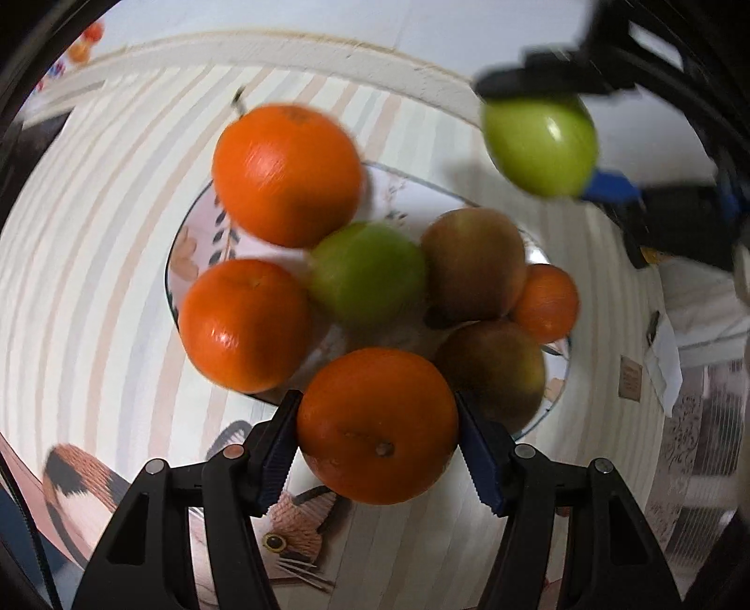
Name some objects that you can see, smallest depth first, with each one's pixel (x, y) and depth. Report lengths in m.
- brown pear: [498, 362]; 0.124 m
- brown pear: [476, 257]; 0.137 m
- oval floral plate: [207, 237]; 0.147 m

